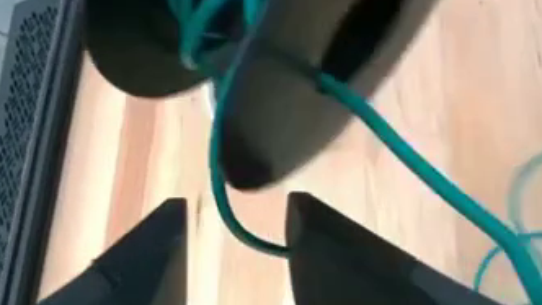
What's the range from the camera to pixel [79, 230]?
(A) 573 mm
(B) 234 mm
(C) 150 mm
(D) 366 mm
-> D
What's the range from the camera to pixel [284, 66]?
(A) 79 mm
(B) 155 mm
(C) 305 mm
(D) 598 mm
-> A
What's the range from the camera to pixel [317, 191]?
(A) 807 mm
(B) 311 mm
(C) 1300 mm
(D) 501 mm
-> B
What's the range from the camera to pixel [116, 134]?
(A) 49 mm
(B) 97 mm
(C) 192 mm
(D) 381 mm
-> D
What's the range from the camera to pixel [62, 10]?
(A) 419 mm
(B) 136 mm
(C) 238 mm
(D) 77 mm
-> A
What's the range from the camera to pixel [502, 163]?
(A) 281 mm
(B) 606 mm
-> A
